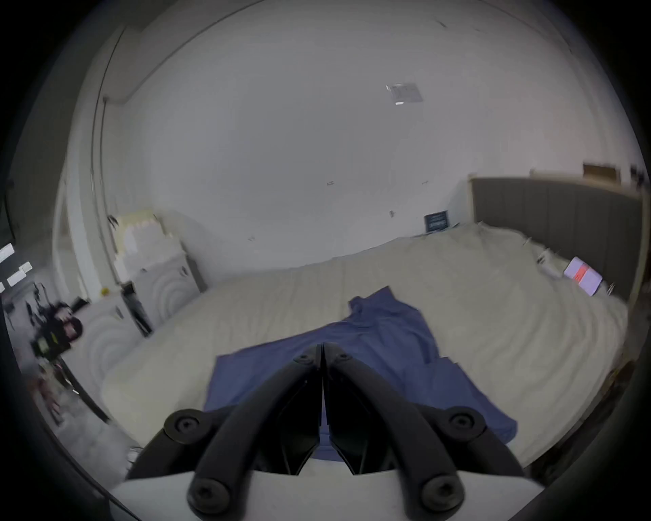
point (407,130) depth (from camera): 991mm
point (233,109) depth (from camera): 1020mm
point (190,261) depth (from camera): 1443mm
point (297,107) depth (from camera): 1005mm
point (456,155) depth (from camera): 994mm
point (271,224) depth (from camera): 1287mm
